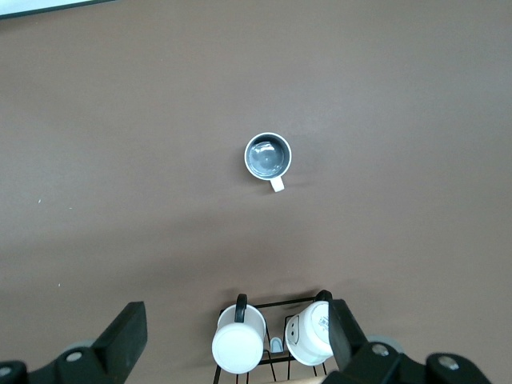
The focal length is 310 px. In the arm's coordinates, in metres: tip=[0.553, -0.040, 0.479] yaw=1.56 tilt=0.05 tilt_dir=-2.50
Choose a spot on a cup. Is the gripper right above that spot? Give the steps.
Cup: pixel (237, 346)
Where the gripper would land: (257, 204)
Offset right in the image ≈ -0.033 m
Offset up in the image ≈ -0.217 m
Image right, in the arm's axes = (cos(yaw), sin(yaw)) = (cos(1.56), sin(1.56)) = (0.011, 1.000)
Image up, in the arm's axes = (-sin(yaw), cos(yaw)) = (-1.000, 0.011)
Move = offset right * image right + offset up * image up = -0.033 * (0.011, 1.000) + (-0.217) * (-1.000, 0.011) = (0.217, -0.035) m
Goal = tip + move = (0.553, -0.040) + (0.217, -0.035) = (0.770, -0.075) m
Length of the move = sqrt(0.217^2 + (-0.035)^2) = 0.220 m
Lined up (within 0.02 m)? 0.220 >= 0.02, so no
